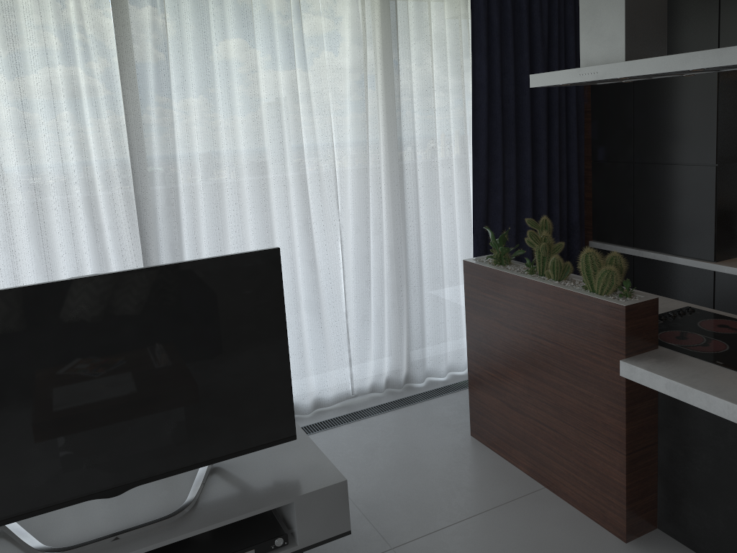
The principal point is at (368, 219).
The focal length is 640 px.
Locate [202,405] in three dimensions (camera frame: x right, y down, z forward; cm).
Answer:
(-55, 62, 211)

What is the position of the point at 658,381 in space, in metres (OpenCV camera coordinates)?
(1.01, 0.56, 2.21)

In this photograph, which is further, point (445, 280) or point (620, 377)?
point (445, 280)

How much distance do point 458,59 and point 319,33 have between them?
35.9 inches

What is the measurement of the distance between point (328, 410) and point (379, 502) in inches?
39.8

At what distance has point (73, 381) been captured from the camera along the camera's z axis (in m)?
1.92

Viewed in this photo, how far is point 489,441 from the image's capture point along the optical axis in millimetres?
3255

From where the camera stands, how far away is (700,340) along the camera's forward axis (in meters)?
2.49

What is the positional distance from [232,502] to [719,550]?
177 centimetres

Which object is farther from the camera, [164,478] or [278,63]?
[278,63]

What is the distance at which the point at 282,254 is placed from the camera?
3618 mm

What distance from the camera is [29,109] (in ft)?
9.68

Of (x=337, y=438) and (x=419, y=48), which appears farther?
(x=419, y=48)

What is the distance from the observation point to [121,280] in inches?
76.9

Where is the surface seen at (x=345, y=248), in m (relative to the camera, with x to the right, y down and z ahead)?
(-0.13, 0.17, 3.76)

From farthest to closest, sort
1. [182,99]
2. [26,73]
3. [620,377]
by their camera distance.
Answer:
[182,99], [26,73], [620,377]

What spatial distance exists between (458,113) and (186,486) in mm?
2689

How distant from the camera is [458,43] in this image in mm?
3913

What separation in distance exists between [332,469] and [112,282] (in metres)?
0.98

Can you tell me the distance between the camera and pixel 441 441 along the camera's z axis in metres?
3.37

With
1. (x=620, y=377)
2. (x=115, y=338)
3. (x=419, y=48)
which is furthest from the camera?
(x=419, y=48)

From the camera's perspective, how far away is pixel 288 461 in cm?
229

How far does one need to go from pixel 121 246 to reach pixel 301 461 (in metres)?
1.55
